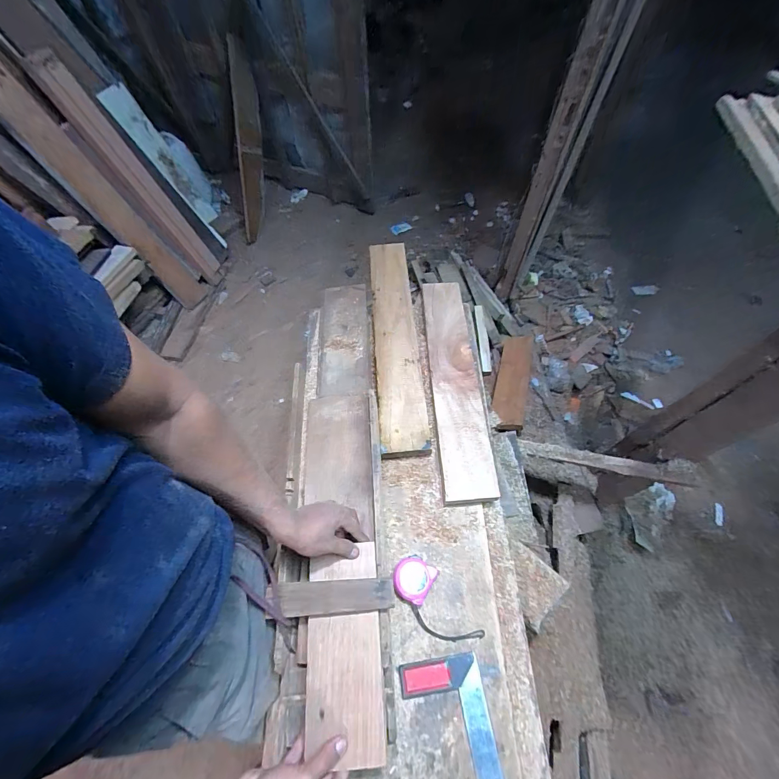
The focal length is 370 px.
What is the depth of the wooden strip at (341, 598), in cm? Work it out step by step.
Endpoints: (275, 600), (394, 594)
Actual size ≈ 17.7 cm
Apparent size = sqrt((394 - 275)^2 + (600 - 594)^2) = 119 px
Depth = focal length * actual size / apparent size = 370 * 17.7 / 119 = 55.0 cm
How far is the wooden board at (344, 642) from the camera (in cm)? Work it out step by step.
Endpoints: (360, 543), (360, 770)
Actual size ≈ 33.0 cm
Apparent size = 770 - 543 = 227 px
Depth = focal length * actual size / apparent size = 370 * 33.0 / 227 = 53.8 cm
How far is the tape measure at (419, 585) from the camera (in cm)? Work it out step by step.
Endpoints: (399, 559), (461, 641)
Actual size ≈ 17.1 cm
Apparent size = sqrt((461 - 399)^2 + (641 - 559)^2) = 103 px
Depth = focal length * actual size / apparent size = 370 * 17.1 / 103 = 61.4 cm
